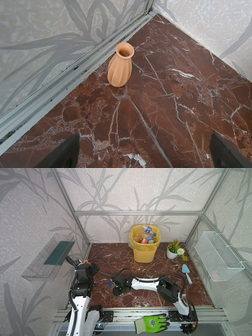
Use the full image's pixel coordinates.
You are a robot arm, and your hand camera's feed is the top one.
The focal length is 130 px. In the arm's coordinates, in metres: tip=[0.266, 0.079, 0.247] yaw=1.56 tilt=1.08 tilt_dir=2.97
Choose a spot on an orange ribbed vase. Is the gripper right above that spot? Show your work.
Orange ribbed vase: at (119, 64)
Spot straight below the gripper: (109, 156)
Gap right in the picture ≈ -0.009 m (as if seen from straight overhead; perspective puts the point's pixel right of the landing spot)
Gap up in the picture ≈ 0.152 m
Picture right, in the arm's axes = (cos(yaw), sin(yaw)) = (cos(1.56), sin(1.56)) = (0.011, 1.000)
Picture up, in the arm's axes = (-sin(yaw), cos(yaw)) = (-1.000, 0.011)
Move = gap right × picture right + gap up × picture up = -0.009 × (0.011, 1.000) + 0.152 × (-1.000, 0.011) = (-0.152, -0.007) m
New position = tip + move = (0.266, 0.079) + (-0.152, -0.007) = (0.114, 0.072) m
Length of the move = √((-0.152)² + (-0.007)²) = 0.152 m
Lined up (within 0.02 m)? 0.152 ≥ 0.02, so no
